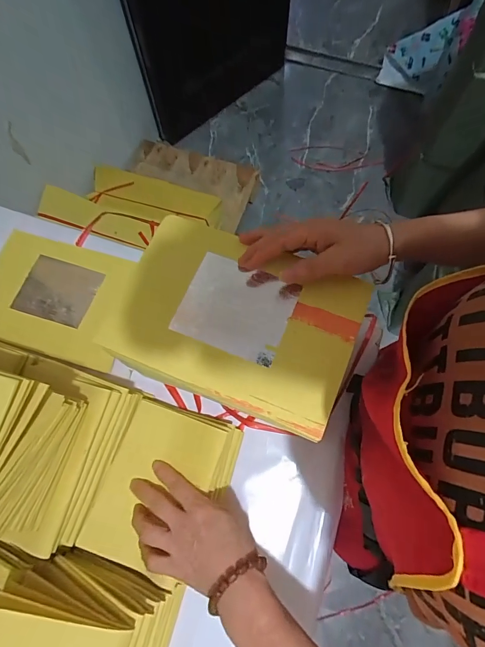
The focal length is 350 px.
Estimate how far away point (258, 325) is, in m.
0.33
